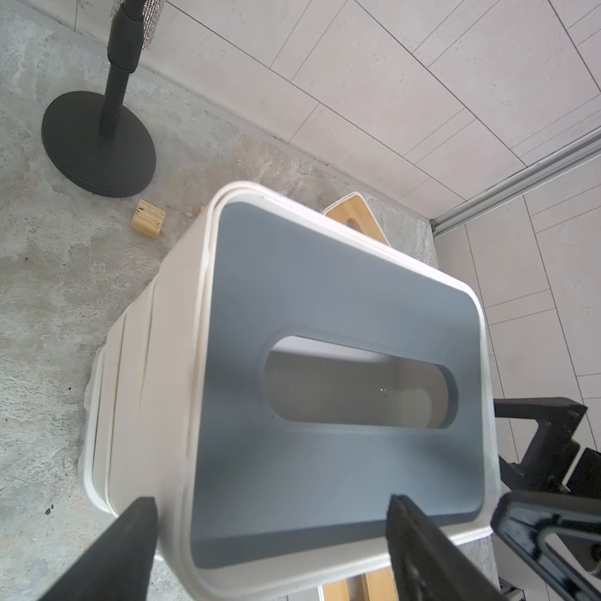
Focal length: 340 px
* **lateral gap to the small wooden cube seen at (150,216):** Left: 0.138 meters
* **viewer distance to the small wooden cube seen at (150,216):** 0.371 meters
